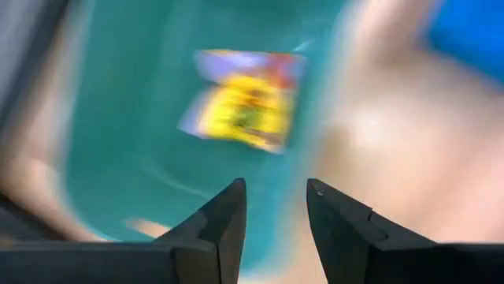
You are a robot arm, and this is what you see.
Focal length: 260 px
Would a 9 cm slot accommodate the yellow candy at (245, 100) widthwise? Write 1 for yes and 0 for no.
1
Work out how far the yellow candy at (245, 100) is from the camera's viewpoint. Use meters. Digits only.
0.189
